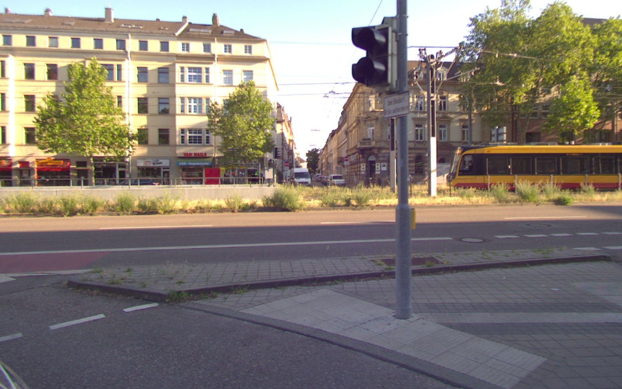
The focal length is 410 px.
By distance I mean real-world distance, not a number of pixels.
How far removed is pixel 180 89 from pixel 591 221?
42.9 metres

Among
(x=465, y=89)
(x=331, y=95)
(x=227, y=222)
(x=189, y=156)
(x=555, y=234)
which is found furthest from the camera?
(x=189, y=156)

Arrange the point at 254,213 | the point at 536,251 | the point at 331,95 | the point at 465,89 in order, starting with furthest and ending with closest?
the point at 465,89 → the point at 331,95 → the point at 254,213 → the point at 536,251

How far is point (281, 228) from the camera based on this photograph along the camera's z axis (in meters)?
11.0

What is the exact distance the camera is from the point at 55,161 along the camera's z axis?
148 ft

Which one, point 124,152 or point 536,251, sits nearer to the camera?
point 536,251

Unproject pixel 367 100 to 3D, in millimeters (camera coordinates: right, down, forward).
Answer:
(7432, -11876, 52089)

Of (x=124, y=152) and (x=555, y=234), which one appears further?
(x=124, y=152)

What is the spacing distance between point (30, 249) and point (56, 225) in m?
4.13

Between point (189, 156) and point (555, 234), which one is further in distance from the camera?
point (189, 156)

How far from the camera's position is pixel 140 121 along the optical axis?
46.3 m

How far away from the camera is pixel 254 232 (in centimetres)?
1029

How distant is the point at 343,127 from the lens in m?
76.8

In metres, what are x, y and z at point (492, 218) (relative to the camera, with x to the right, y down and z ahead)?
(5.71, 0.74, 12.51)

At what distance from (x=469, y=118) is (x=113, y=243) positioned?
4434 cm

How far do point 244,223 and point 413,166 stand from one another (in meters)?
42.4

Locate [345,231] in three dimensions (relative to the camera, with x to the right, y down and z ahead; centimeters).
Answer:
(89, 91, 1036)

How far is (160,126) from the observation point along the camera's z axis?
4650 cm

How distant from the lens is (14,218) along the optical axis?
13.8 m

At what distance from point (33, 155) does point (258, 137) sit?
25.6 metres

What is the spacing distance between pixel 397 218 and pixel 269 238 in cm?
501

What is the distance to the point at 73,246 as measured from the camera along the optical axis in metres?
8.66

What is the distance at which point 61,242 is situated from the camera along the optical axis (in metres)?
9.37
